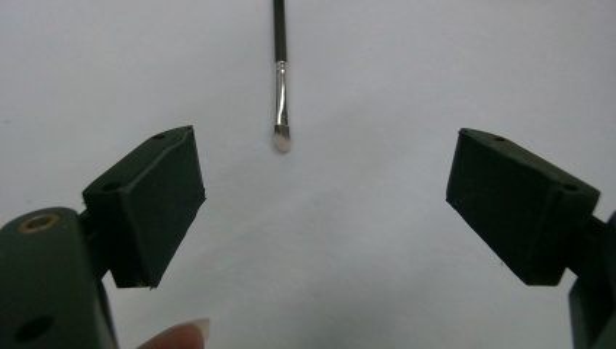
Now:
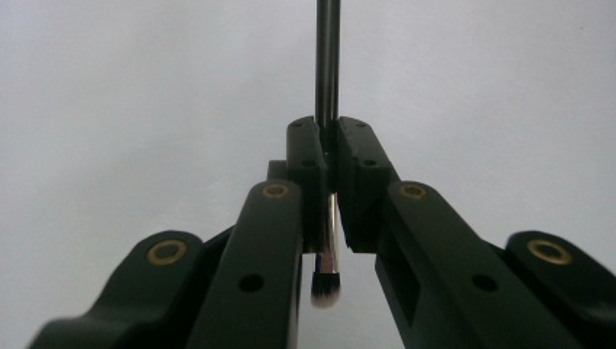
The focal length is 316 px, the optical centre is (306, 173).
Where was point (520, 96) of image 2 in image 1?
[600, 98]
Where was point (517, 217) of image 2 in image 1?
hidden
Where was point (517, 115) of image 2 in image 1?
[596, 114]
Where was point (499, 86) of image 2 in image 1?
[576, 85]
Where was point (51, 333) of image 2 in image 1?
on the gripper
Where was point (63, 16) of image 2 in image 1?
out of view
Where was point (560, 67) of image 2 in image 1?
out of view
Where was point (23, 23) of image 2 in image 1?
out of view
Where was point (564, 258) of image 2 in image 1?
on the gripper
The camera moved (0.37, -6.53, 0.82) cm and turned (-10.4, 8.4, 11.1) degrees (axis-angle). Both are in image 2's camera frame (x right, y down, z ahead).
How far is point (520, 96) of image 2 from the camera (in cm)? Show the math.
In image 1: (600, 98)
Lens distortion: small
Without the rotation = (600, 98) rotated by (10.4, -8.4, -11.1) degrees = (517, -3)
Parallax in y = -3 - 96 = -99 px
Pixels from centre = -3 - 173 = -176 px
Depth = (focal length × move down - pixels from centre × move ahead) / parallax = (316 × (-6.53) - (-176) × 0.82) / (-99) = (-2063.48 - (-144.32)) / (-99) = -1919.16 / (-99) = 19.4 cm
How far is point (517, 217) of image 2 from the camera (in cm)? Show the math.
In image 1: hidden, so can't triangulate
Estimated depth ≈ 18.4 cm
